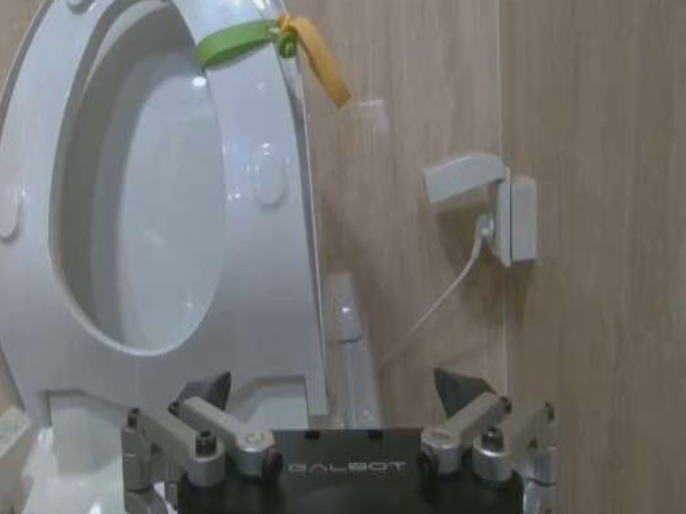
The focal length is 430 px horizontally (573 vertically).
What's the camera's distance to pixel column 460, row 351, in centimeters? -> 75.3 cm
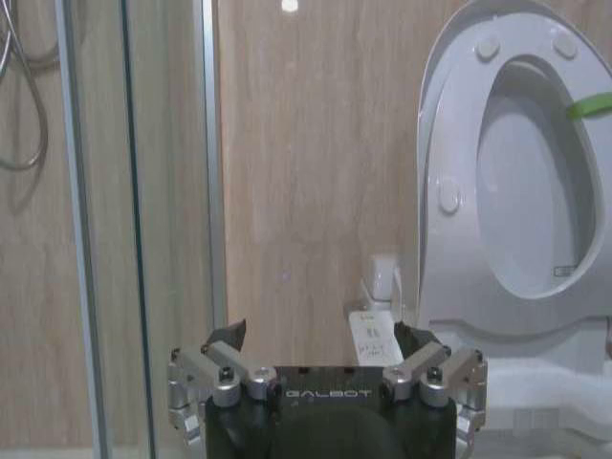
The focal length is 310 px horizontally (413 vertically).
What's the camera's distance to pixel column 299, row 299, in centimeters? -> 76.0 cm
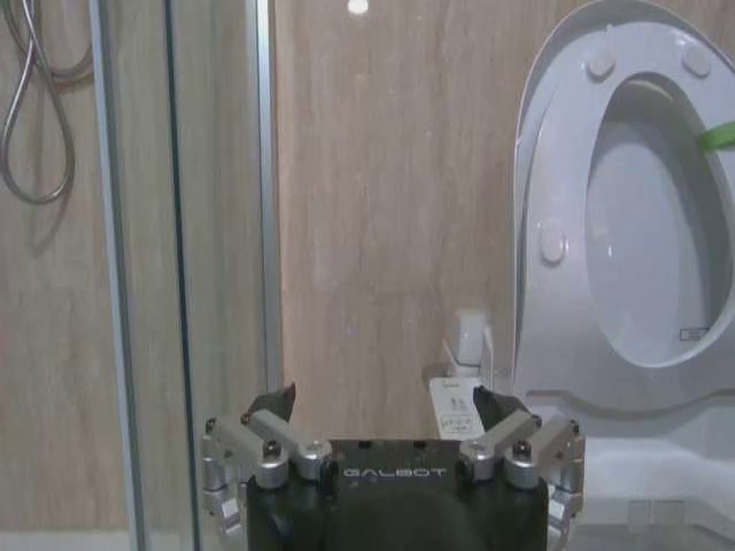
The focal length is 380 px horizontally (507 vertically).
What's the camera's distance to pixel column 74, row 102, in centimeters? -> 84.7 cm
